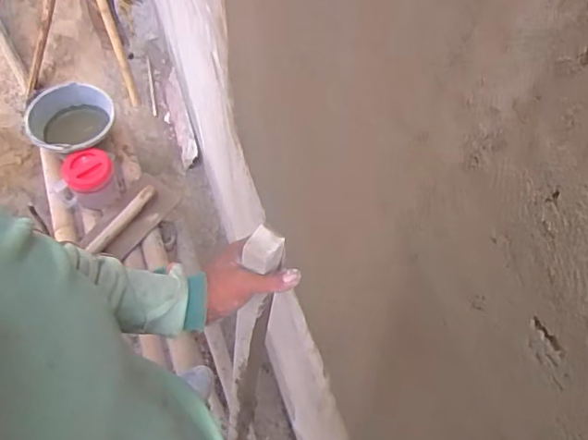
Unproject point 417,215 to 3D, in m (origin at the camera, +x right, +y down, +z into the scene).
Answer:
(0.134, -0.005, 0.597)

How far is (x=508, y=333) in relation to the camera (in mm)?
480

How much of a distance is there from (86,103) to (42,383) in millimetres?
1588

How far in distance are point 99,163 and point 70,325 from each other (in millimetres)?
1396

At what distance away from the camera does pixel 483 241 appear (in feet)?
1.574

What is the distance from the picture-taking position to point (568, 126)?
33.9 cm

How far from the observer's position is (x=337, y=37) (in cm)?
65.3

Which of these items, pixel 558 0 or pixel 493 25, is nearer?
pixel 558 0

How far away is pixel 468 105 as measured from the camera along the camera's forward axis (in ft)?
1.441

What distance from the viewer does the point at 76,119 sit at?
1.691m

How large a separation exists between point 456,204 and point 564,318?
0.495ft

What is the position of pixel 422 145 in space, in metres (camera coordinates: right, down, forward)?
(0.124, -0.072, 0.533)

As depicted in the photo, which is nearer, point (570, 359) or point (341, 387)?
point (570, 359)

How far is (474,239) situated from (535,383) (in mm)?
130

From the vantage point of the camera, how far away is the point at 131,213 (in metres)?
1.640

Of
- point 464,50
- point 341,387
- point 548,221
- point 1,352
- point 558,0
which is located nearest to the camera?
point 1,352

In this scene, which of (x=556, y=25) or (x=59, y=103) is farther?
(x=59, y=103)

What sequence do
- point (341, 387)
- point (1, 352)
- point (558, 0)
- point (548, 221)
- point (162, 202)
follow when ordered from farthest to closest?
point (162, 202) → point (341, 387) → point (548, 221) → point (558, 0) → point (1, 352)

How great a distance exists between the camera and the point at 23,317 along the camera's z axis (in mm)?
270

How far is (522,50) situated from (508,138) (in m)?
0.065

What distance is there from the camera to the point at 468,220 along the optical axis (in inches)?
19.65

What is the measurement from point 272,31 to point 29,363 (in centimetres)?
88.7

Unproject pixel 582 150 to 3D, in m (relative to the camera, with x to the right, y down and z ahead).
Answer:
(0.175, -0.042, 0.332)
